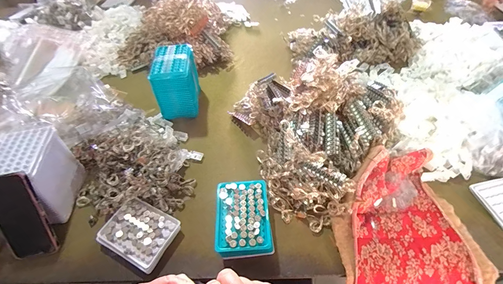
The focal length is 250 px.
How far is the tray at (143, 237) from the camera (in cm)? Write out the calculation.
Endpoints: (112, 215), (165, 250)
Physical span ≈ 12.2 cm
Span in the image = √((165 - 112)² + (250 - 215)²) = 64 px
Distance from the camera = focal length × physical span / span in the image = 250 × 12.2 / 64 = 47.7 cm
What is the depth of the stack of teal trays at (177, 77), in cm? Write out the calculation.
Endpoints: (173, 44), (173, 119)
Physical span ≈ 20.1 cm
Span in the image = 119 - 44 = 75 px
Distance from the camera = focal length × physical span / span in the image = 250 × 20.1 / 75 = 67.0 cm
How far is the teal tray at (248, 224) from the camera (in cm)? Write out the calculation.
Endpoints: (245, 180), (245, 257)
Physical span ≈ 14.6 cm
Span in the image = 257 - 180 = 77 px
Distance from the camera = focal length × physical span / span in the image = 250 × 14.6 / 77 = 47.4 cm
